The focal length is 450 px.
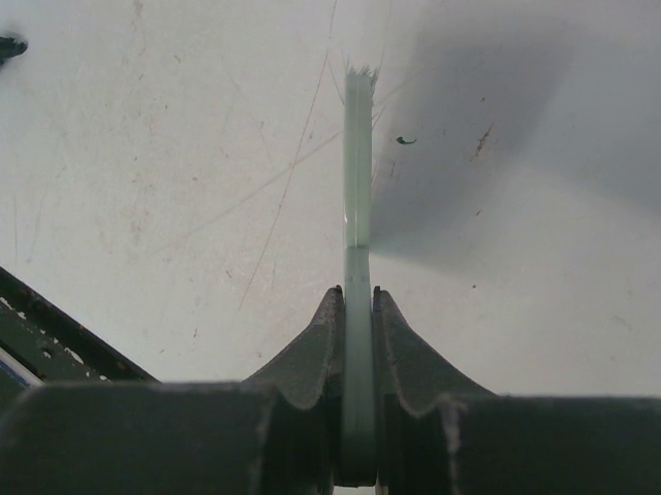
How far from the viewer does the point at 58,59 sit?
390 mm

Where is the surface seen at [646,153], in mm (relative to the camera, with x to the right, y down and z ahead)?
(164, -49, 218)

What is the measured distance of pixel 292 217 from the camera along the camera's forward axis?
12.16 inches

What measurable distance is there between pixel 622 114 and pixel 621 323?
0.112 m

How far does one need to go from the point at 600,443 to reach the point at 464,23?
26.9 centimetres

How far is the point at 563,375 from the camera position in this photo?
0.244 metres

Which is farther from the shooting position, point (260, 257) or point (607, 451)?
point (260, 257)

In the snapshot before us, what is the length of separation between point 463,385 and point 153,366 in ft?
1.140

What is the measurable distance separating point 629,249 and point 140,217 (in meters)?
0.341

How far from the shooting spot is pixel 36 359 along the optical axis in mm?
434

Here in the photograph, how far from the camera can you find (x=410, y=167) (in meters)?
0.271

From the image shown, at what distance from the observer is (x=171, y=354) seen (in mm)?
366

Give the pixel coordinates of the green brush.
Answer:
(357, 155)

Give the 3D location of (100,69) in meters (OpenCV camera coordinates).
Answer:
(-0.184, -0.143, 0.370)

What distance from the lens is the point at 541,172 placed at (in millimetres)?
240

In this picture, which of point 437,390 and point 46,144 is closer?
point 437,390

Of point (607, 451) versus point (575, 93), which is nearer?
point (607, 451)

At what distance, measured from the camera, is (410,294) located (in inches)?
10.95
